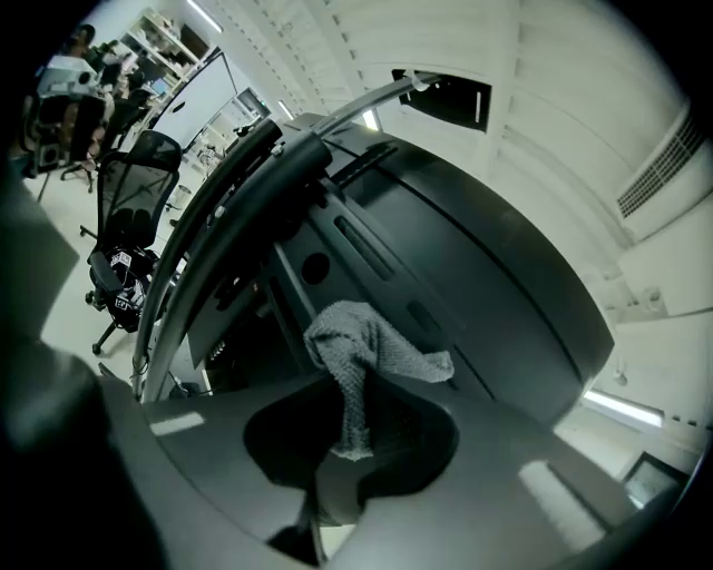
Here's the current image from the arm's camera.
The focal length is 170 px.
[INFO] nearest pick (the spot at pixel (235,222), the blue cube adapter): Blue cube adapter not found.
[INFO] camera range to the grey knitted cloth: 9.8 centimeters.
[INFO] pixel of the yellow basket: Not found.
